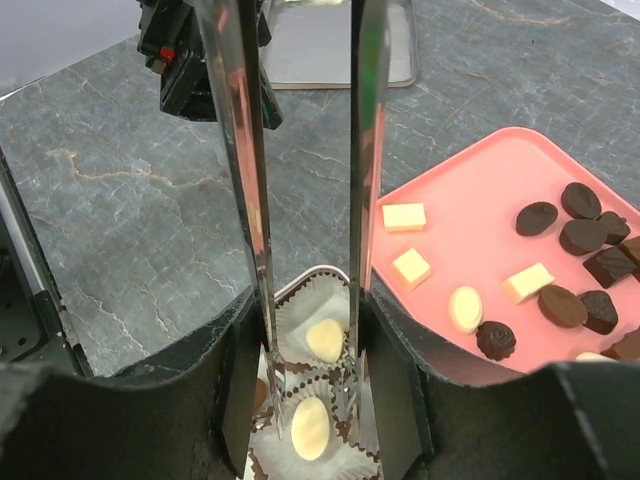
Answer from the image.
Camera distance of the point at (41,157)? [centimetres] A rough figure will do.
approximately 43 centimetres

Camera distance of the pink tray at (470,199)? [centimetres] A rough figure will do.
approximately 36 centimetres

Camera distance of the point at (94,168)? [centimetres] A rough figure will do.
approximately 41 centimetres

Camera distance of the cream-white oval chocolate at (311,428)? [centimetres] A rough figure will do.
approximately 25 centimetres

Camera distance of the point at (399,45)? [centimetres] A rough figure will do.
approximately 47 centimetres

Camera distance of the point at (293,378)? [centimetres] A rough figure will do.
approximately 27 centimetres

